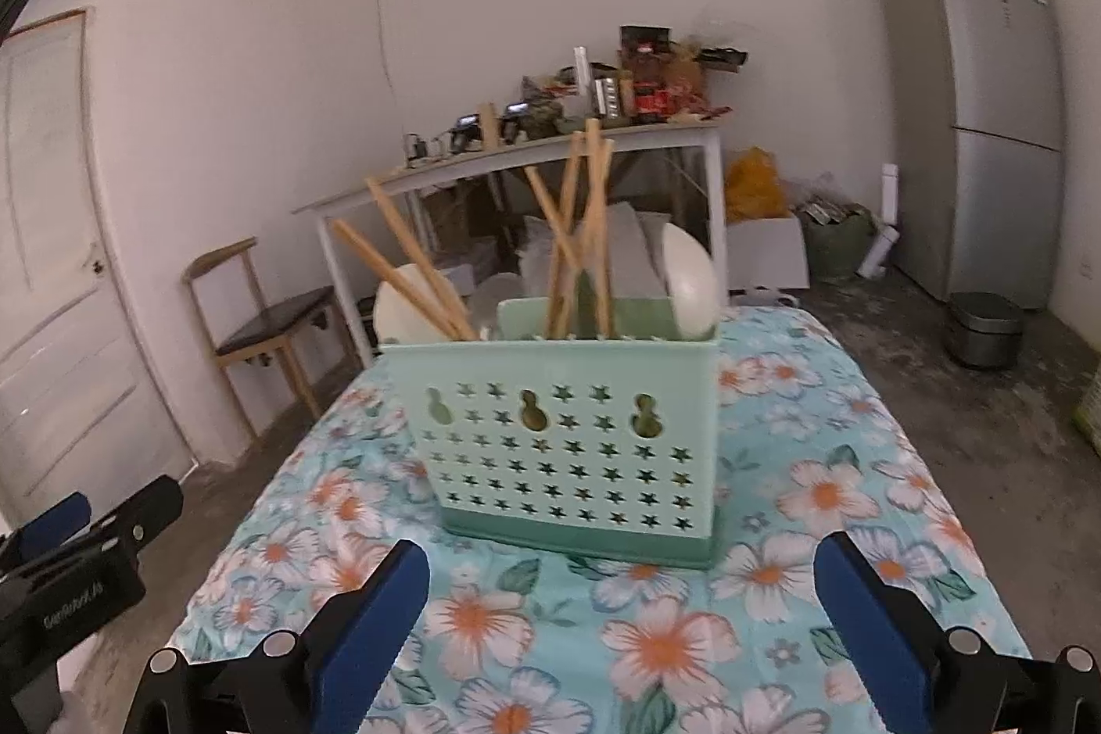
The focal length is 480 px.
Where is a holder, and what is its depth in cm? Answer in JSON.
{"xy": [569, 442], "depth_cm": 24.7}
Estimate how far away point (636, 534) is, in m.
0.271
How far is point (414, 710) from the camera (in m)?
0.196
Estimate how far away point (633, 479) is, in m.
0.249
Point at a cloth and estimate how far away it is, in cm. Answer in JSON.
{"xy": [819, 504], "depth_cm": 28.2}
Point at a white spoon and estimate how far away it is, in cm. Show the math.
Pixel: (690, 281)
Edges: (677, 227), (706, 337)
Size in pixels = sqrt((706 - 677)**2 + (337 - 227)**2) = 114 px
Physical size ~ 5.0 cm
Depth = focal length * physical size / size in pixels = 480 * 5.0 / 114 = 21.1 cm
